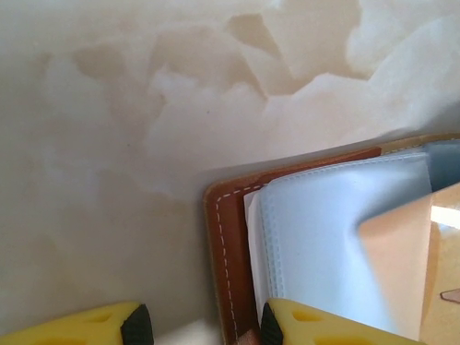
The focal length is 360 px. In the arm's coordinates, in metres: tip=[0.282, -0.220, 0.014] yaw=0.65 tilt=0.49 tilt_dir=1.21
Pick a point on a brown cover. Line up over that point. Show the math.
Brown cover: pixel (224, 196)
Going straight down, the gripper lands at: (195, 307)
Error right in the picture ≈ 0.006 m
Error up in the picture ≈ 0.031 m
Picture right, in the arm's axes = (cos(yaw), sin(yaw)) = (cos(0.65), sin(0.65)) = (0.796, 0.605)
Picture up, in the arm's axes = (-sin(yaw), cos(yaw)) = (-0.605, 0.796)
Move = error right × picture right + error up × picture up = 0.006 × (0.796, 0.605) + 0.031 × (-0.605, 0.796) = (-0.014, 0.028) m
Target = tip + move = (0.282, -0.220) + (-0.014, 0.028) = (0.268, -0.192) m
Length of the move = √((-0.014)² + 0.028²) = 0.031 m
Lined up before moving (within 0.02 m)? 0.031 ≥ 0.02, so no
